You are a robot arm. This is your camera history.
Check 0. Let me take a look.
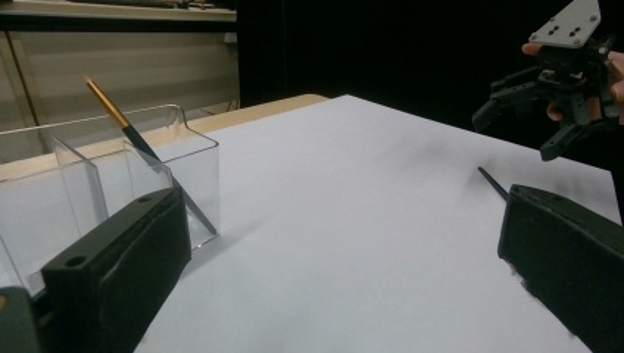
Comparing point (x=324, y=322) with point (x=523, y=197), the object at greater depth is point (x=324, y=322).
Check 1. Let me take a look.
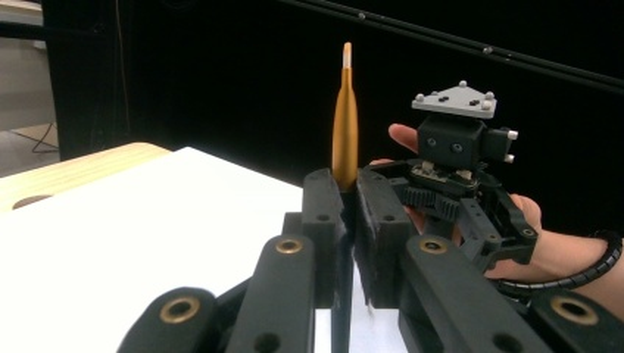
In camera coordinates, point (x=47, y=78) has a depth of 1.46 m.
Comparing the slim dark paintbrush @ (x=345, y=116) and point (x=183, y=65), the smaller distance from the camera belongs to the slim dark paintbrush @ (x=345, y=116).
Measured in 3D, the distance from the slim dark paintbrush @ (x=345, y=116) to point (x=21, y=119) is 1.87 m.
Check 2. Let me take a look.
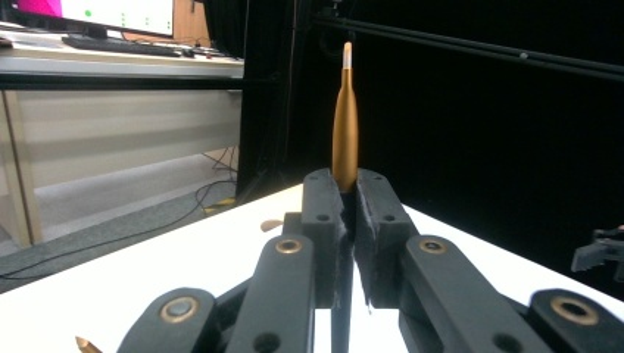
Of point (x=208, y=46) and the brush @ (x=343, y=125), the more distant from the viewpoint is point (x=208, y=46).
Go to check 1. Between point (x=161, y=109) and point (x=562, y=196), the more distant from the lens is point (x=161, y=109).
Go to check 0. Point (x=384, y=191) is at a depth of 0.38 m.
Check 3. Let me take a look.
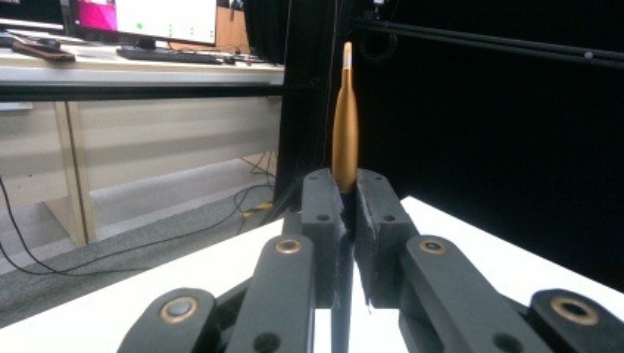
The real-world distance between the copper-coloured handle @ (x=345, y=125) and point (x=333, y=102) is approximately 1.40 m.
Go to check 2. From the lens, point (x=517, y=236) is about 1.14 m away.
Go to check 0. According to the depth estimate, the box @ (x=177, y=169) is 0.21 m from the camera.
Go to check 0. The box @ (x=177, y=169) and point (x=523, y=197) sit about 0.20 m from each other.
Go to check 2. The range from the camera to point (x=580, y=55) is 0.94 m.
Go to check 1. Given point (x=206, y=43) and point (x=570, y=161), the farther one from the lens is point (x=206, y=43).
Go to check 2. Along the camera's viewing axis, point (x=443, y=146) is 1.23 m out.
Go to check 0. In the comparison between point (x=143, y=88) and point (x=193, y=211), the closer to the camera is point (x=193, y=211).
